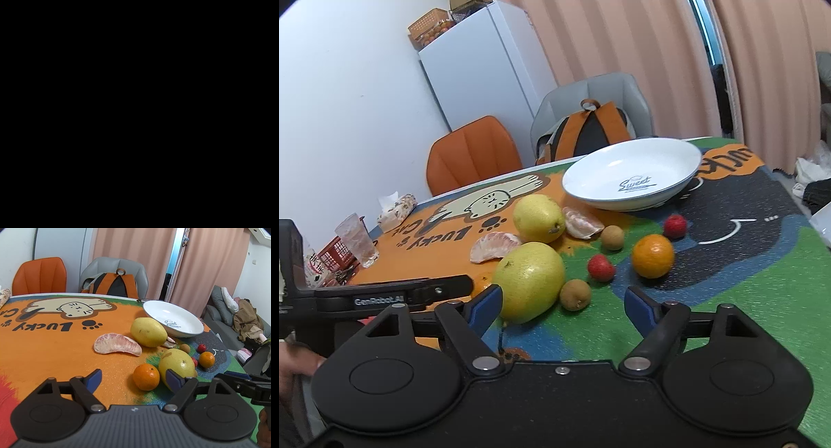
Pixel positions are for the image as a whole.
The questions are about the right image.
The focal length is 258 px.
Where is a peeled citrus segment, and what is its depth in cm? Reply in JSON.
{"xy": [583, 223], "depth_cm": 29.7}
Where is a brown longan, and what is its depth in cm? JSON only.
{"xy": [575, 294], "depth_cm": 21.3}
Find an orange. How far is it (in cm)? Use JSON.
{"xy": [653, 256], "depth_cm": 20.3}
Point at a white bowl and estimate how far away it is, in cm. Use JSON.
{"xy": [630, 179], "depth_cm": 38.1}
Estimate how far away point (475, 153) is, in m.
1.175
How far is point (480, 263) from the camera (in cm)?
34.2
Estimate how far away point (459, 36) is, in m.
0.928
